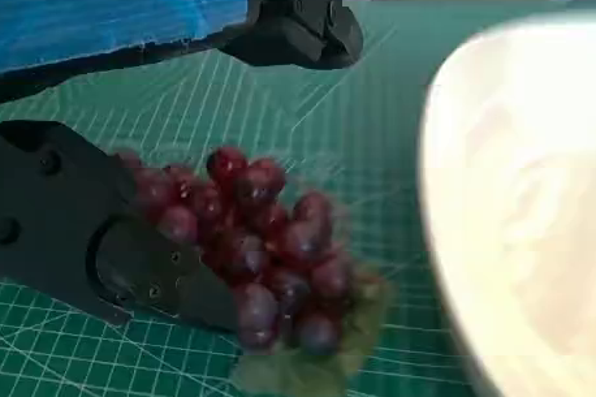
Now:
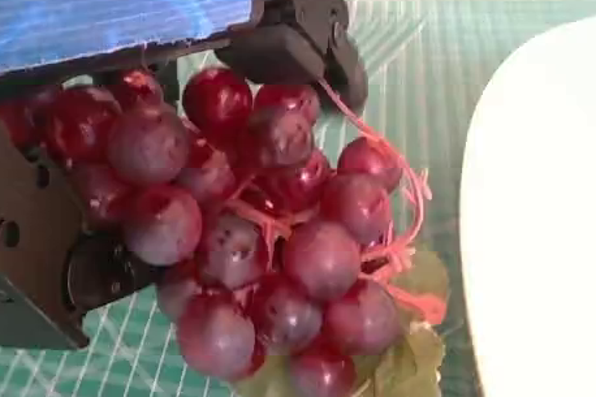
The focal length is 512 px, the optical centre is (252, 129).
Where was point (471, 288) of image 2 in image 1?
[417, 203]
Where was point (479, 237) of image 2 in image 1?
[423, 170]
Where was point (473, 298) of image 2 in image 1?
[417, 209]
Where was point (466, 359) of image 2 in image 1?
[420, 281]
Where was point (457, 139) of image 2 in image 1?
[415, 121]
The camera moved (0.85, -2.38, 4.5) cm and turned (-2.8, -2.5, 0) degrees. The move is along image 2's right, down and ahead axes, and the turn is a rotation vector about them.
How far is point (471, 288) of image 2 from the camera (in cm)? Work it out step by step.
Match in image 1: (417, 203)
Lens distortion: small
With the camera's turn undone = (417, 203) rotated by (2.8, 2.5, 0) degrees = (441, 179)
Parallax in y = 179 - 288 = -109 px
Pixels from centre = 179 - 129 = 50 px
Depth = (focal length * move down - pixels from centre * move ahead) / parallax = (512 * (-2.38) - 50 * 4.5) / (-109) = (-1218.56 - 225) / (-109) = -1443.56 / (-109) = 13.2 cm
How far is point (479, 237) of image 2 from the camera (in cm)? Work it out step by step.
Match in image 1: (423, 170)
Lens distortion: small
With the camera's turn undone = (423, 170) rotated by (2.8, 2.5, 0) degrees = (448, 145)
Parallax in y = 145 - 237 = -92 px
Pixels from centre = 145 - 129 = 16 px
Depth = (focal length * move down - pixels from centre * move ahead) / parallax = (512 * (-2.38) - 16 * 4.5) / (-92) = (-1218.56 - 72) / (-92) = -1290.56 / (-92) = 14.0 cm
